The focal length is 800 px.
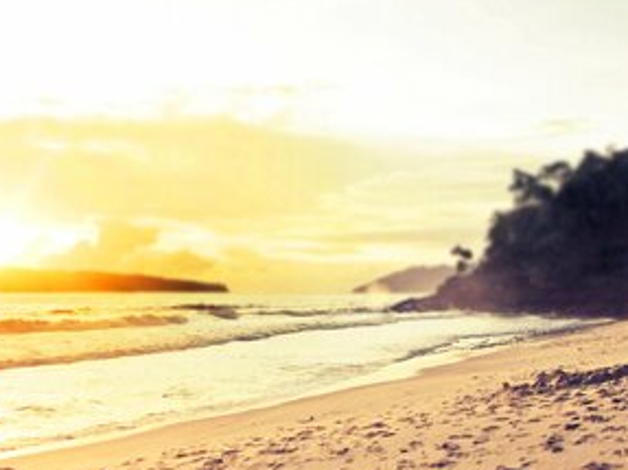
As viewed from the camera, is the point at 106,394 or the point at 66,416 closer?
the point at 66,416

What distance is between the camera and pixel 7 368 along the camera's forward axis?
27963 millimetres

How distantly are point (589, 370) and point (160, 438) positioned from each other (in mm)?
6973

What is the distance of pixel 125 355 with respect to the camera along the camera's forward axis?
32.7 metres

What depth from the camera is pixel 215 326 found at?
57.2 m

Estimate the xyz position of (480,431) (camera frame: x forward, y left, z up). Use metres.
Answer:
(8.79, -1.83, -2.14)

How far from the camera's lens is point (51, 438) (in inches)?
549

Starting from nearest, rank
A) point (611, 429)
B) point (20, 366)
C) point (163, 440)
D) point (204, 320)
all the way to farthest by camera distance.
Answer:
point (611, 429) → point (163, 440) → point (20, 366) → point (204, 320)

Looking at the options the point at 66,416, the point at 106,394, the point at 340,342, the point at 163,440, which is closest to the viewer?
the point at 163,440

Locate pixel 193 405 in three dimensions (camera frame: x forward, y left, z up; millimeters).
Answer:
(17302, 2465, -3528)

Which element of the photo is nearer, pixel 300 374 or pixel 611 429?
pixel 611 429

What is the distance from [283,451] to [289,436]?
1218mm

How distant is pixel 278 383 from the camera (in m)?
20.9

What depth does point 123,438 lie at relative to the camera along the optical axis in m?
13.1

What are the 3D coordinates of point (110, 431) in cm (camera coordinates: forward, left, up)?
(1420, 341, -330)

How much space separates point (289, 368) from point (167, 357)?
8215 millimetres

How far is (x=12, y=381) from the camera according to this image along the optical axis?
23569 millimetres

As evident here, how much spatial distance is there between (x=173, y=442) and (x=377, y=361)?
51.1 ft

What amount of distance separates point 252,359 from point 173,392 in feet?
30.0

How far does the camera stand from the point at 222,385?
821 inches

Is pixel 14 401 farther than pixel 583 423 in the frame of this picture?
Yes

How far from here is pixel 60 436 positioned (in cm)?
1412

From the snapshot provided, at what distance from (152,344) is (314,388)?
818 inches
